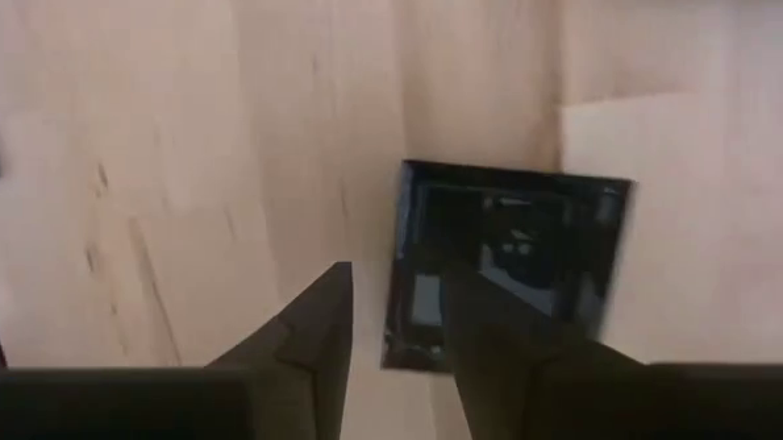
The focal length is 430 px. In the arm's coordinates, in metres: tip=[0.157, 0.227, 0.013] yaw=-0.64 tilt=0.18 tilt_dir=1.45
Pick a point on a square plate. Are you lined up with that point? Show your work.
Square plate: at (507, 262)
Going straight down, the gripper lands at: (399, 261)
Offset right in the picture ≈ 0.030 m
Offset up in the picture ≈ 0.001 m
Picture right, in the arm's axes = (cos(yaw), sin(yaw)) = (cos(-0.64), sin(-0.64)) = (0.802, -0.597)
Picture up, in the arm's axes = (-sin(yaw), cos(yaw)) = (0.597, 0.802)
Move = offset right × picture right + offset up × picture up = 0.030 × (0.802, -0.597) + 0.001 × (0.597, 0.802) = (0.025, -0.017) m
Goal = tip + move = (0.157, 0.227) + (0.025, -0.017) = (0.182, 0.210) m
Length of the move = √(0.025² + (-0.017)²) = 0.030 m
Lined up (within 0.02 m)? 0.030 ≥ 0.02, so no
